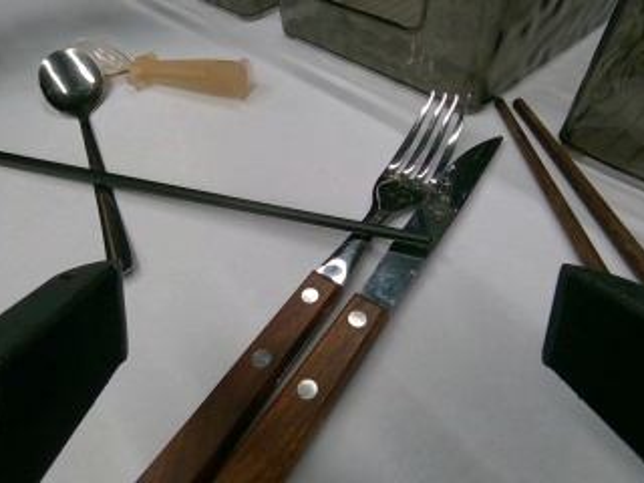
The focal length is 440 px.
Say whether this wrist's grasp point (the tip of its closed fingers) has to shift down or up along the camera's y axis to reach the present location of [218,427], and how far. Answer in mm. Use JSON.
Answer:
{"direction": "down", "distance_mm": 45}

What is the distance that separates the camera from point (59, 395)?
0.063 m

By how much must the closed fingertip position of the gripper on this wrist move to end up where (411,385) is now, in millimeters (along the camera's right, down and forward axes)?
(27, 37, 22)

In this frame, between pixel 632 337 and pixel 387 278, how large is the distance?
84 millimetres

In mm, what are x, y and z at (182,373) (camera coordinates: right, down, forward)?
(-46, 43, 141)

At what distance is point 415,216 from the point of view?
0.171 metres

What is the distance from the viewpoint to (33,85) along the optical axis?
276 mm

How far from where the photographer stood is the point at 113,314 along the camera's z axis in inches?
3.13

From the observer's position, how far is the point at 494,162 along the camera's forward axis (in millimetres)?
195

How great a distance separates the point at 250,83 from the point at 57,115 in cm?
11.9

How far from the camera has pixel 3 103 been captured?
0.866 ft

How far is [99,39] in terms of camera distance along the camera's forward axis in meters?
0.312

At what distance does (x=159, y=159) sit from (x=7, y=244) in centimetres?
7.9

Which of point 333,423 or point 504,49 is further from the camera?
point 504,49

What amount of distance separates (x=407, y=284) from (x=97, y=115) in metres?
0.205

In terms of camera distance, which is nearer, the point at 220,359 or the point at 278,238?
the point at 220,359

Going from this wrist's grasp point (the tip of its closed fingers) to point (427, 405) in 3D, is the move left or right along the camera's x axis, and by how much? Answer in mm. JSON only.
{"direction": "right", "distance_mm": 30}

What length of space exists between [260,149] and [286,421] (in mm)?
133

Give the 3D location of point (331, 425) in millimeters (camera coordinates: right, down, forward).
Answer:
(2, 54, 129)

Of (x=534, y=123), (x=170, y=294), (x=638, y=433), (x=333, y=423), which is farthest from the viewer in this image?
(x=534, y=123)

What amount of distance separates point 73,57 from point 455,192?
22.9cm

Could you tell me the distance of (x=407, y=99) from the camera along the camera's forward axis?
0.228 m

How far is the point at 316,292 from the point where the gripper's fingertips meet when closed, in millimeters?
37

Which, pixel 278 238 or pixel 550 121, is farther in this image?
pixel 550 121

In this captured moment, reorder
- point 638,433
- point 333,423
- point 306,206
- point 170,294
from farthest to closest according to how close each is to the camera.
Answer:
point 306,206 > point 170,294 > point 333,423 > point 638,433

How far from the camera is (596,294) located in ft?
0.265

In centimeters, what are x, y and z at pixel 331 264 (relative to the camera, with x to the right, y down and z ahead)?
(0.3, 0.8, 15.8)
